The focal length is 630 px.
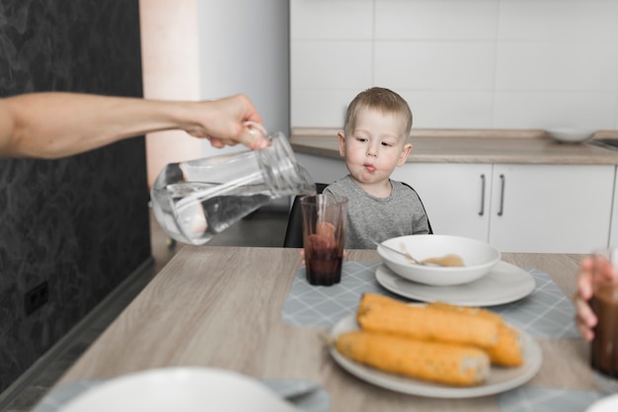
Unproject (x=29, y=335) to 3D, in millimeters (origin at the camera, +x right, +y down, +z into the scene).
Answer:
(-987, 456, 2217)

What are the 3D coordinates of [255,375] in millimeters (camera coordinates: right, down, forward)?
(-65, 206, 762)

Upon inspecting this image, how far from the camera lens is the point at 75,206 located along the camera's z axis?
8.48 feet

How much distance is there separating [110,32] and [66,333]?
1.36m

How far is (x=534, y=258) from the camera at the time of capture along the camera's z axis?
4.18 feet

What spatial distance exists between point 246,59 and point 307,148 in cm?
124

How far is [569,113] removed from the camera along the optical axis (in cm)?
282

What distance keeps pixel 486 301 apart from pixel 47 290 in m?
1.88

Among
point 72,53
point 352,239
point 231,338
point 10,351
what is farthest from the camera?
point 72,53

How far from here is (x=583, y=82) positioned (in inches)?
110

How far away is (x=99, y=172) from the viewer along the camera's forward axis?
2807mm

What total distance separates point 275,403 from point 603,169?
81.5 inches

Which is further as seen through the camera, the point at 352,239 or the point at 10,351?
the point at 10,351

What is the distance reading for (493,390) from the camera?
2.22 feet

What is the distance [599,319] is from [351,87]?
7.21ft

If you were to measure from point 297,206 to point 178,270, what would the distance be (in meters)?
0.53

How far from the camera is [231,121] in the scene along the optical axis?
3.47ft

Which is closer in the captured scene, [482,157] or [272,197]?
[272,197]

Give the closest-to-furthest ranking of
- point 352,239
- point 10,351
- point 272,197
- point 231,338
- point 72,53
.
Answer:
point 231,338 < point 272,197 < point 352,239 < point 10,351 < point 72,53

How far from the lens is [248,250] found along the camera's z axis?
1.30 m

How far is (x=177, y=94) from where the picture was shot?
4594 mm

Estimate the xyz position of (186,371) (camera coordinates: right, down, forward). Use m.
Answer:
(-0.11, 0.15, 0.58)

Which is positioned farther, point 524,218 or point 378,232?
point 524,218
